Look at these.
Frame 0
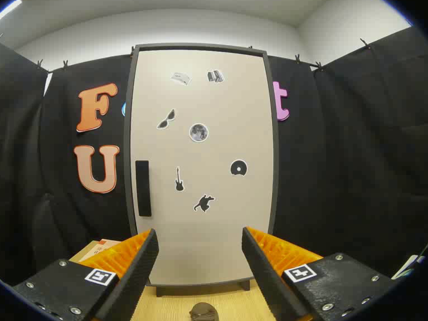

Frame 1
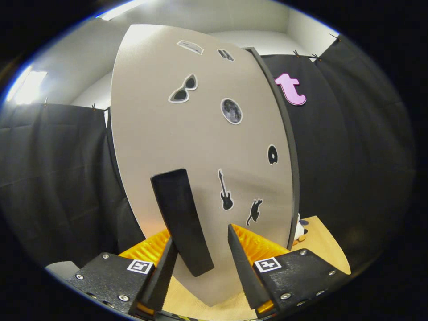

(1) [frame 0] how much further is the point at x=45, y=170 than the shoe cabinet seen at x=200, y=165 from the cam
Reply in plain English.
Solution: It's 36.5 centimeters deeper.
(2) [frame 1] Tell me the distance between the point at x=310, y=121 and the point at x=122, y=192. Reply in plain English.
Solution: The distance is about 147.7 centimeters.
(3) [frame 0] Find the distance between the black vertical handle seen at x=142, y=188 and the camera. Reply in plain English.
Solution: That's 35.3 centimeters.
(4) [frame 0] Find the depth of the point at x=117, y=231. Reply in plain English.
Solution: 84.4 centimeters, roughly.
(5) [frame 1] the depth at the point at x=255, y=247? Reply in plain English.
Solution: Approximately 9.1 centimeters.
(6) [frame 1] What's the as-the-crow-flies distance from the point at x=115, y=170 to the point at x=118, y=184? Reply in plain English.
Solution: approx 12.6 centimeters
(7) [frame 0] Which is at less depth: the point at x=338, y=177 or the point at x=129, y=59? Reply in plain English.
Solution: The point at x=129, y=59, I think.
